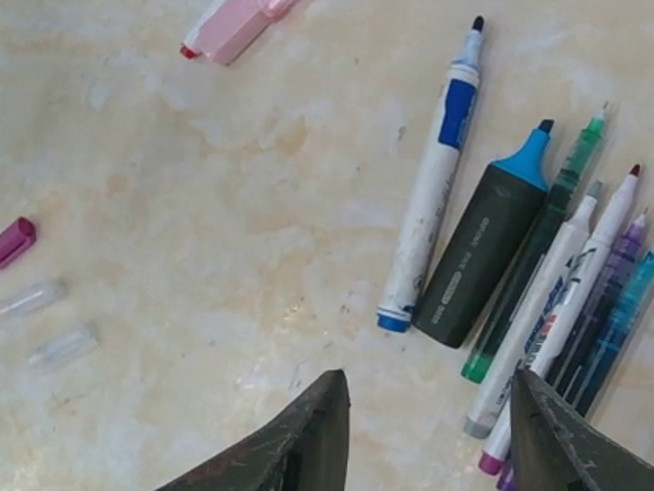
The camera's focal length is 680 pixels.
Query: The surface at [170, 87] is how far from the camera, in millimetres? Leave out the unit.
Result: 387
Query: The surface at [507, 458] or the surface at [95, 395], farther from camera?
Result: surface at [95, 395]
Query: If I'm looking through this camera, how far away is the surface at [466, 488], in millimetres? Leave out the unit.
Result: 267
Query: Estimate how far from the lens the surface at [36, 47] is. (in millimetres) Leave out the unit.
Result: 446
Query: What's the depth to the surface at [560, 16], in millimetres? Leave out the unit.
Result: 281
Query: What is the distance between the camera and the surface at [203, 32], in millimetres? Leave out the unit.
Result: 362
